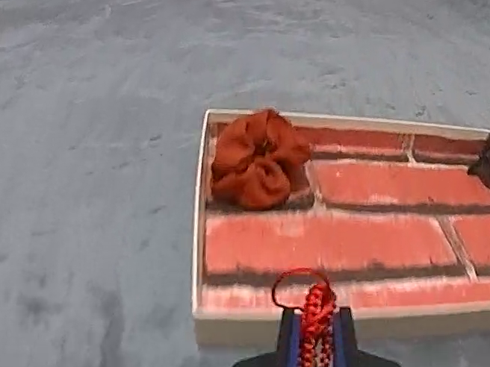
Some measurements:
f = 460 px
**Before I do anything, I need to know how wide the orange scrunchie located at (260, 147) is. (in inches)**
~2.7 in

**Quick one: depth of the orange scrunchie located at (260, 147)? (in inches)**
~14.4 in

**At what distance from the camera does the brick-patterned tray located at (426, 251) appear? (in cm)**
~35.9 cm

